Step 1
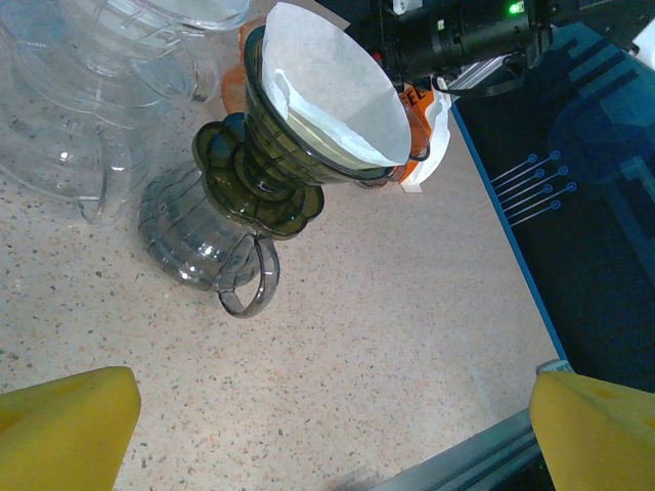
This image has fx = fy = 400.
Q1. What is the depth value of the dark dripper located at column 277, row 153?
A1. 0.209 m.

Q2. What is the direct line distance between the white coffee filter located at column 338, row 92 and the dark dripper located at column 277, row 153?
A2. 0.075 m.

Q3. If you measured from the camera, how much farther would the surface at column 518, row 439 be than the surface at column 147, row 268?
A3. 0.220 m.

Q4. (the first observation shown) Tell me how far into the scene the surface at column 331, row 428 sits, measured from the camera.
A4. 0.335 m.

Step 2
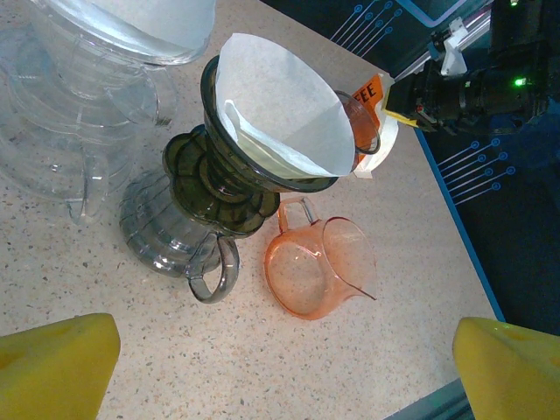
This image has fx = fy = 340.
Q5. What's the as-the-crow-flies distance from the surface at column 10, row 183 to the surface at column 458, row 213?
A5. 0.834 m.

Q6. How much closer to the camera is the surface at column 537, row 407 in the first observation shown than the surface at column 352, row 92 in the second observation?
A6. 0.620 m.

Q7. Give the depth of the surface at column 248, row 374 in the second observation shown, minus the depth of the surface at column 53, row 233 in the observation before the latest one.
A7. 0.049 m.

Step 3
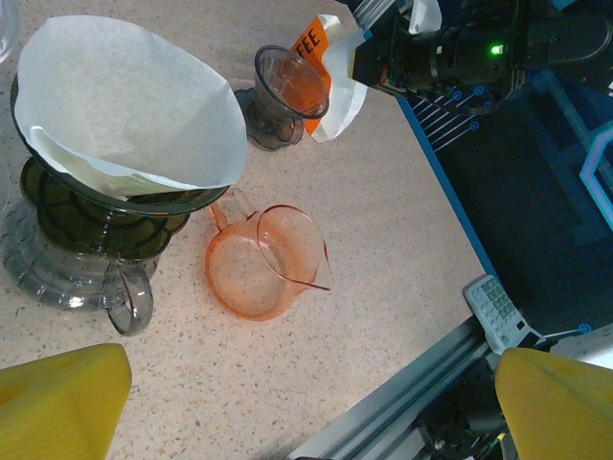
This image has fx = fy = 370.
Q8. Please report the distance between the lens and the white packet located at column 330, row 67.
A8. 0.497 m.

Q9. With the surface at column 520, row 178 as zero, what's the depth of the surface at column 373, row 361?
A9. -0.254 m.

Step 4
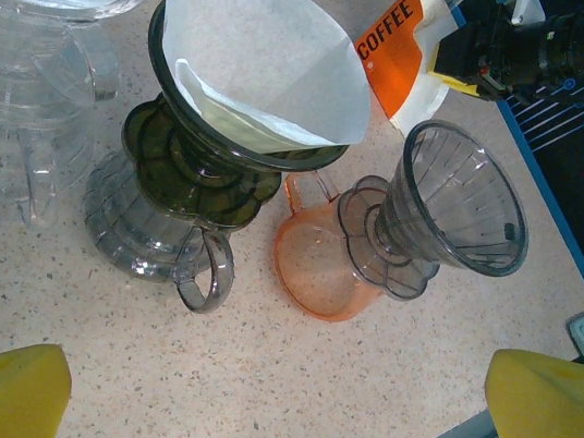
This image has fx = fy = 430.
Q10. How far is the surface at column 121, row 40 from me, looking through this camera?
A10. 0.370 m.

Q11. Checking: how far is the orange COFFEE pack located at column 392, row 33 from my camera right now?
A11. 0.514 m.

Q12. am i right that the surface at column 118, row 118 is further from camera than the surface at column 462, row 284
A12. No.

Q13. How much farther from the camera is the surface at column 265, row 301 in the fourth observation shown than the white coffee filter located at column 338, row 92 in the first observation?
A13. 0.093 m.

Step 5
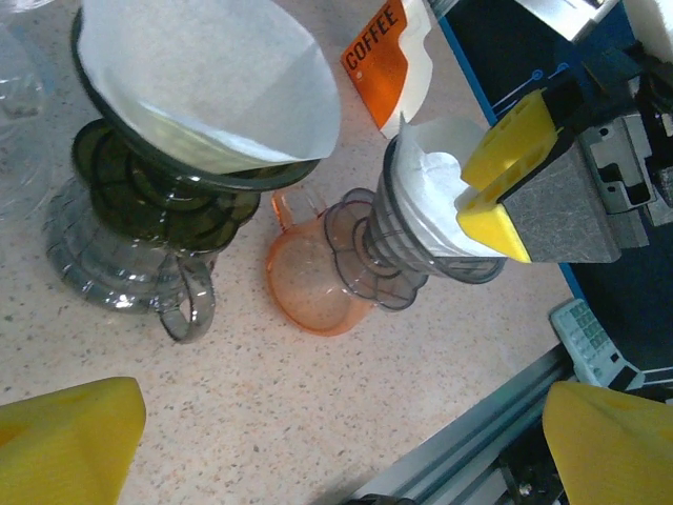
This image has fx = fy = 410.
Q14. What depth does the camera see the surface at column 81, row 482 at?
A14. 0.073 m.

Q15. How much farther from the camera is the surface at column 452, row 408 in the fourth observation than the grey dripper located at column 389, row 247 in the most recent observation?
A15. 0.164 m.

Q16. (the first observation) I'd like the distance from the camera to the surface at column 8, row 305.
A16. 0.230 m.

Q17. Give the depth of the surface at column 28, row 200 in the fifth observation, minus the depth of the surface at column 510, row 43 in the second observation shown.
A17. -0.094 m.

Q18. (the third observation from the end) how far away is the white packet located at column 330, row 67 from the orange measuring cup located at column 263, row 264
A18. 0.282 m.

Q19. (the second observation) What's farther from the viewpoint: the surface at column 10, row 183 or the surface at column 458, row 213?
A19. The surface at column 458, row 213.

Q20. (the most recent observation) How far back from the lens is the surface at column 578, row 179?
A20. 0.157 m.

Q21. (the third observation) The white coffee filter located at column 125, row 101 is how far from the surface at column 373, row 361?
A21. 0.376 m.

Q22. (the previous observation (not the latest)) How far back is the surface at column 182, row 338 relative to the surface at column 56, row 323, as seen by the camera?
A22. 0.040 m.

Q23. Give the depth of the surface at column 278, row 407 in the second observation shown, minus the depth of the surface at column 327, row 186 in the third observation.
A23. -0.215 m.

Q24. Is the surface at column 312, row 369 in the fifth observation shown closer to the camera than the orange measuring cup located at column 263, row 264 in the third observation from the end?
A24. Yes.

